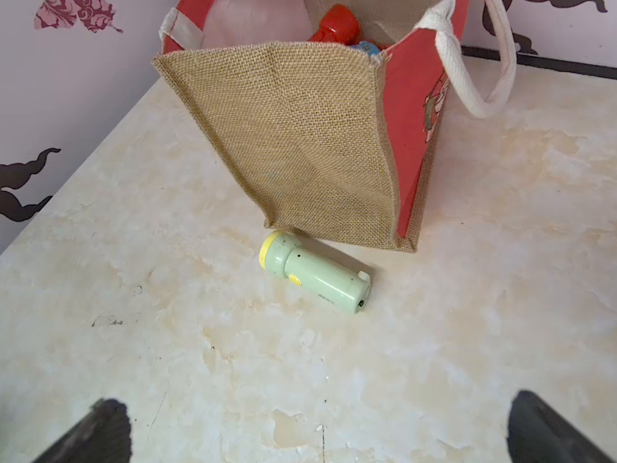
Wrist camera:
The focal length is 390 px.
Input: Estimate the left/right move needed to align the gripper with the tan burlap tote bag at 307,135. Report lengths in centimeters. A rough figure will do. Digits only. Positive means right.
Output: -1
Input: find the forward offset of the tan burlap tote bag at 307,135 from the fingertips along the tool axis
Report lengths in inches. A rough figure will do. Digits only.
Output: 10
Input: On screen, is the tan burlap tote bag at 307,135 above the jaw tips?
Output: yes
